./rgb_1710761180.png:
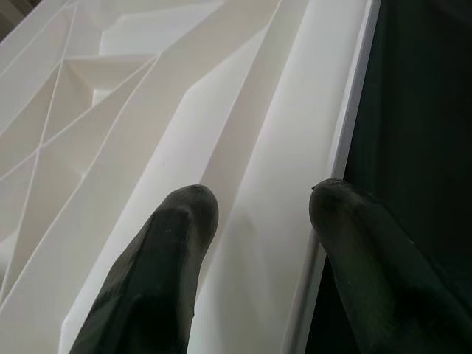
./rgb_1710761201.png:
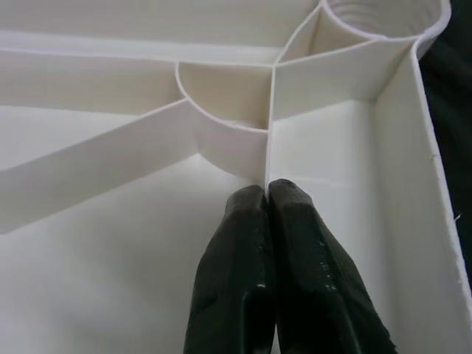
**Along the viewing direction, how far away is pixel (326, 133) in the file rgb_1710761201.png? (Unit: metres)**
It's roughly 0.139 metres from the lens.

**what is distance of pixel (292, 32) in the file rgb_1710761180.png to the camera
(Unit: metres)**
0.185 metres.

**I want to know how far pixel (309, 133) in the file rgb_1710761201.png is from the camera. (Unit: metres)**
Its depth is about 0.140 metres.

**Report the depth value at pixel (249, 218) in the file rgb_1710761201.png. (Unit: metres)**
Close to 0.065 metres.

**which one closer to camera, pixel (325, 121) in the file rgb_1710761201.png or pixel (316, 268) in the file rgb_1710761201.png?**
Pixel (316, 268) in the file rgb_1710761201.png is closest.

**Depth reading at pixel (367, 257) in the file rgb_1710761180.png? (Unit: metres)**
Around 0.064 metres.

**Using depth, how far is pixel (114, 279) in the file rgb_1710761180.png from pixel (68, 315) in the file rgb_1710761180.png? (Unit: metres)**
Approximately 0.104 metres.

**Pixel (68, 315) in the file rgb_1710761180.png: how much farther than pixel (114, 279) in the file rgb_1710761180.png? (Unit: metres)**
Just about 0.077 metres.

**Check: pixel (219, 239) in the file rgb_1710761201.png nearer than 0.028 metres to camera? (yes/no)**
No

